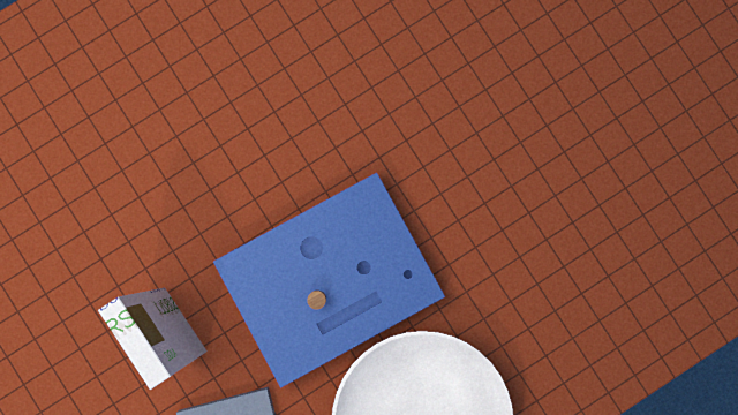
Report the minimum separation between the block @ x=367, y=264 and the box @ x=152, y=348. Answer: about 5 cm
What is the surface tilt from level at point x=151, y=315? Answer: about 90°
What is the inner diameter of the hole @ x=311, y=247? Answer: about 2 cm
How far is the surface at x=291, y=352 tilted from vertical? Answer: about 90°
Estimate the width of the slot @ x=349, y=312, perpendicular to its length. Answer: about 1 cm
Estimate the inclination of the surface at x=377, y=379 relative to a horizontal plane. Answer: about 33°
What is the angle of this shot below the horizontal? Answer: about 87°
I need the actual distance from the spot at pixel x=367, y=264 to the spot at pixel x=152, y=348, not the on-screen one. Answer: about 21 cm
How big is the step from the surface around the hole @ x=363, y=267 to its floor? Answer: about 1 cm
